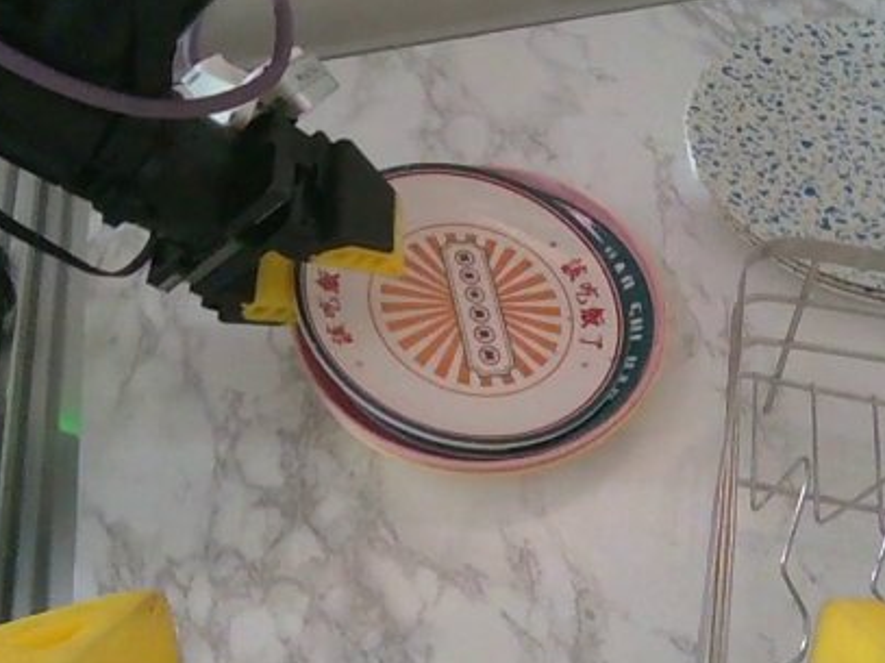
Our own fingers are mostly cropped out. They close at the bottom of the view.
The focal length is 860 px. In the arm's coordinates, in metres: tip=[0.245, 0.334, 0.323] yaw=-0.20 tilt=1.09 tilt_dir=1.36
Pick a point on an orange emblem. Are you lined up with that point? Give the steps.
Orange emblem: pixel (481, 303)
Going straight down, the gripper lands: below the picture
Offset right in the picture: about -0.005 m
Offset up in the picture: about 0.269 m
Picture right, in the arm's axes = (cos(yaw), sin(yaw)) = (cos(-0.20), sin(-0.20)) = (0.980, -0.199)
Picture up, in the arm's axes = (-sin(yaw), cos(yaw)) = (0.199, 0.980)
Move = offset right * picture right + offset up * picture up = -0.005 * (0.980, -0.199) + 0.269 * (0.199, 0.980) = (0.049, 0.265) m
Target = tip + move = (0.245, 0.334) + (0.049, 0.265) = (0.294, 0.599) m
Length of the move = sqrt(0.049^2 + 0.265^2) = 0.269 m
Lined up (within 0.02 m)? 0.269 >= 0.02, so no
